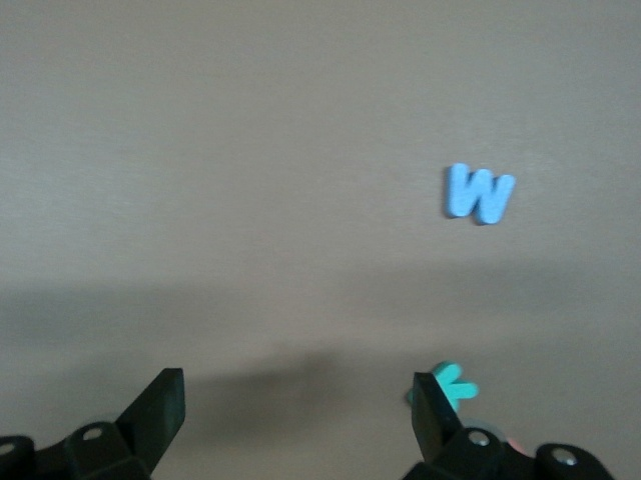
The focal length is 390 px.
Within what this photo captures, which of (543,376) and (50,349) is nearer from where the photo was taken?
(50,349)

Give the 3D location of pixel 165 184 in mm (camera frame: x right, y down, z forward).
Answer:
(-89, -34, 219)

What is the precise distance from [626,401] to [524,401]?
0.226ft

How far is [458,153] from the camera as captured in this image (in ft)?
0.77

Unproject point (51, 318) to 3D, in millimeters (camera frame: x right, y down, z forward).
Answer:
(-151, 41, 214)

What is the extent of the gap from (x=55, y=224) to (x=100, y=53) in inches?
3.89

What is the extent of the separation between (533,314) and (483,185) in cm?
8.7

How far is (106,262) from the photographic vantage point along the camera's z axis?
216 mm

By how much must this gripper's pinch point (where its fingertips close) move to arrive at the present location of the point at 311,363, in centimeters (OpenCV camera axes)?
(0.3, 0.8, 6.3)

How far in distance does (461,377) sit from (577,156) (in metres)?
0.16

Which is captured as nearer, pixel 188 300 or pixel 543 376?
pixel 188 300

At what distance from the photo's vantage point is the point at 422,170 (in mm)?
232

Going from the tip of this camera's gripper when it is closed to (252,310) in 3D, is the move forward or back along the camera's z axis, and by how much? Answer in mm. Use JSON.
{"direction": "forward", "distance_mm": 60}

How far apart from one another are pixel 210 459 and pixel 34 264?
0.486 feet

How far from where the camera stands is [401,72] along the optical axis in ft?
0.76

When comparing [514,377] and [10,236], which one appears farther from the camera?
[514,377]

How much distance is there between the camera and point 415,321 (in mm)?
233

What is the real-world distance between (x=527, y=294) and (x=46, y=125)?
0.30 m

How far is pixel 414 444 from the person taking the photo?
23.4 cm

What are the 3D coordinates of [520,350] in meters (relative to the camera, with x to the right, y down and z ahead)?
(0.122, 0.066, 0.239)

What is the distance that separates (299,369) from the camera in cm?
22.7

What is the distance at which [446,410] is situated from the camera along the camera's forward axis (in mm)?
119

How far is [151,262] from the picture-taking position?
0.718ft

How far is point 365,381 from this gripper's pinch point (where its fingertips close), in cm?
7.8

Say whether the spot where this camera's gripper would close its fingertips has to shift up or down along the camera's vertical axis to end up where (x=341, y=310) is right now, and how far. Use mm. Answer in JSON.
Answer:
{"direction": "up", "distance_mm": 23}
